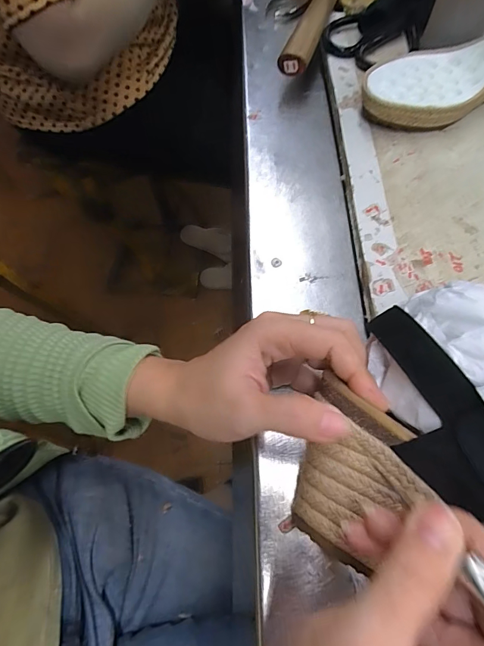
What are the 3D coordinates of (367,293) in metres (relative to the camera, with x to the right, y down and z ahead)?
(0.093, -0.023, 0.275)

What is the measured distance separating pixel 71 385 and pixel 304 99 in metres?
0.37

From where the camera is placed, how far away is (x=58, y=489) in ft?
1.17

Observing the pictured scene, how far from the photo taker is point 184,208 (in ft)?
4.06

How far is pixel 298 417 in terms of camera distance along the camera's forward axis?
0.18 m

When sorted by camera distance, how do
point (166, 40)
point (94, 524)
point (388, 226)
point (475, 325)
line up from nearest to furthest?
point (475, 325), point (388, 226), point (94, 524), point (166, 40)

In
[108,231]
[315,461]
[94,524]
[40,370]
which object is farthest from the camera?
[108,231]

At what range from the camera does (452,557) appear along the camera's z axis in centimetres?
13.1

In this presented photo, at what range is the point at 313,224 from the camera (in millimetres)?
327

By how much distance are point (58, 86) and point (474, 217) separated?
59.5cm

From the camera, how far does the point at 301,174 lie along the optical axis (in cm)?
35.4

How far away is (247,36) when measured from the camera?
1.501 ft

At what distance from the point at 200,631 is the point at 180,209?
3.693 feet

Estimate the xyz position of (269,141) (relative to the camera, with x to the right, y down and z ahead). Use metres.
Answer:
(0.030, -0.184, 0.375)

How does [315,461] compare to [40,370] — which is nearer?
[315,461]

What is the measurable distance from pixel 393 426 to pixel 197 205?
114.4 cm

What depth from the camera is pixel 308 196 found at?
342 mm

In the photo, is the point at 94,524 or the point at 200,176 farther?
the point at 200,176

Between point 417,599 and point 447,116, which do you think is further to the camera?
point 447,116

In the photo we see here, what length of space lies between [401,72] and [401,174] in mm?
108

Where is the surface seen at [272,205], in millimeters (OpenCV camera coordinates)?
(29, -107, 338)

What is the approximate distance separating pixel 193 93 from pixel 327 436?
1.978ft

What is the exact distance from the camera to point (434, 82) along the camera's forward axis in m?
0.34
